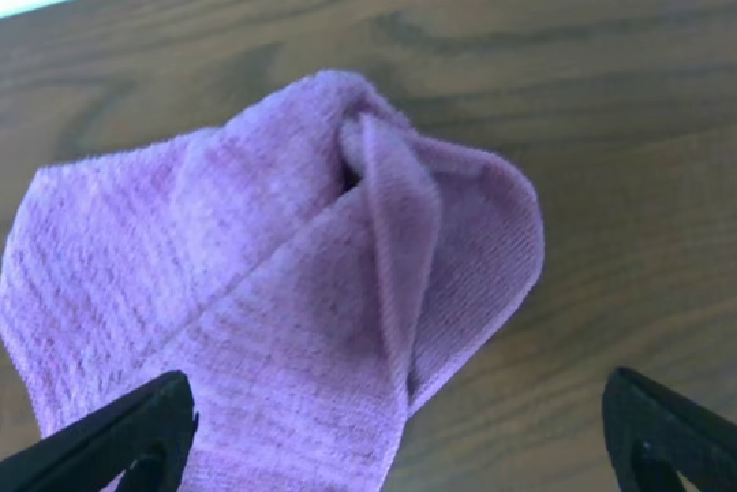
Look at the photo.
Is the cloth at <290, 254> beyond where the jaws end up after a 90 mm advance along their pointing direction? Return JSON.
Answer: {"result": false}
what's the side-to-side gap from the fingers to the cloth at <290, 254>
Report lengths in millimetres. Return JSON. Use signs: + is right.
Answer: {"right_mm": -33}
